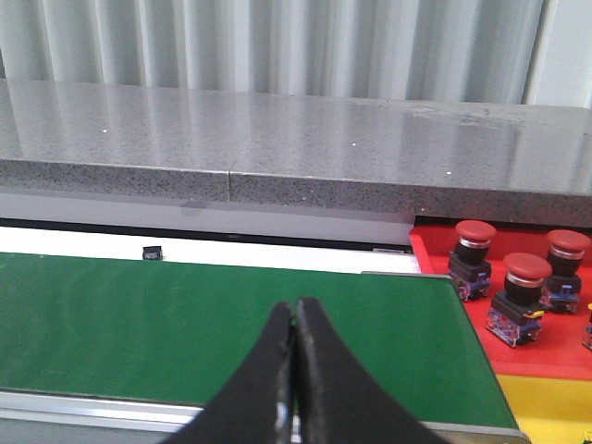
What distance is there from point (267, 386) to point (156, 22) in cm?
99.5

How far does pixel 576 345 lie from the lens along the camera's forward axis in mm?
408

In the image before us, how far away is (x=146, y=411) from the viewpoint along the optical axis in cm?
25.3

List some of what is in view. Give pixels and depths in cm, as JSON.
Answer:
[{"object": "red tray", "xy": [435, 250], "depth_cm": 55.1}]

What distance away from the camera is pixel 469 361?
0.29 meters

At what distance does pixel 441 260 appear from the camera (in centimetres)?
54.6

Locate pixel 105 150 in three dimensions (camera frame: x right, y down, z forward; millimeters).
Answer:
(-243, -79, 594)

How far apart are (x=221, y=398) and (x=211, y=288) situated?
0.960ft

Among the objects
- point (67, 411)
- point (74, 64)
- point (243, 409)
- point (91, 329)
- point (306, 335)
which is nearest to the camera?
point (243, 409)

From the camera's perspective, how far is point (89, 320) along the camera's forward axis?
1.043ft

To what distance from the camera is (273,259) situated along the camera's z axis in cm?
54.3

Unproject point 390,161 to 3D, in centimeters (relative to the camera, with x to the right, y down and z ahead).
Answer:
(12.7, -6.5, 59.0)

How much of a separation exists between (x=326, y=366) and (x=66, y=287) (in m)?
0.33

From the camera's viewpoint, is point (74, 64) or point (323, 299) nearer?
point (323, 299)

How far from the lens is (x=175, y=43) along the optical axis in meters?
0.96

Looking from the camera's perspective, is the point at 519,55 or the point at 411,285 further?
the point at 519,55

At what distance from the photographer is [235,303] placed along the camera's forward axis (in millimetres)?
340

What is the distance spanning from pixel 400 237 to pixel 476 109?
509 mm
